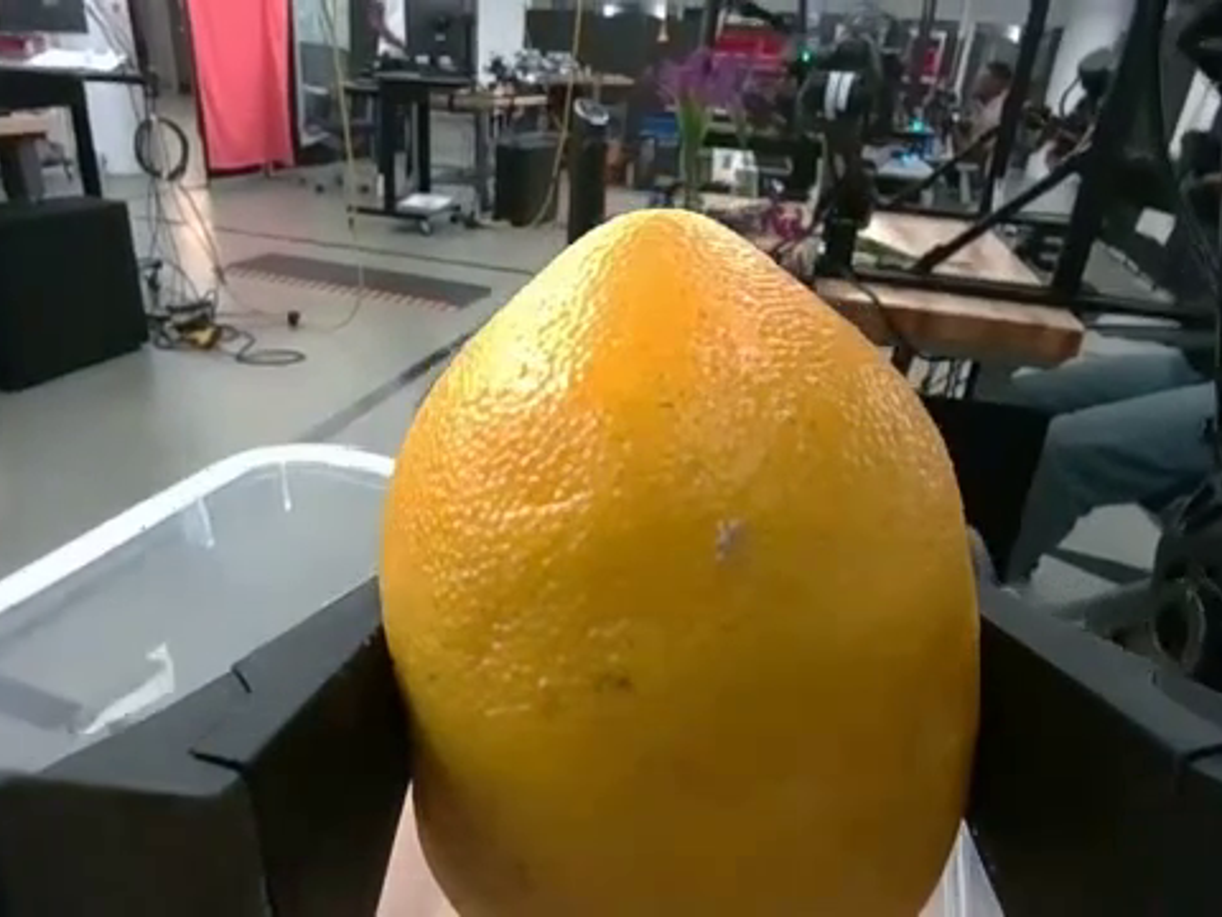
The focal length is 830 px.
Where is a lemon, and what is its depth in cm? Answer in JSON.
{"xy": [686, 561], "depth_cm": 6.9}
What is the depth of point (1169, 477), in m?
1.446
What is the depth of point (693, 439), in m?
0.071
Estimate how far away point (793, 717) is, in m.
0.071
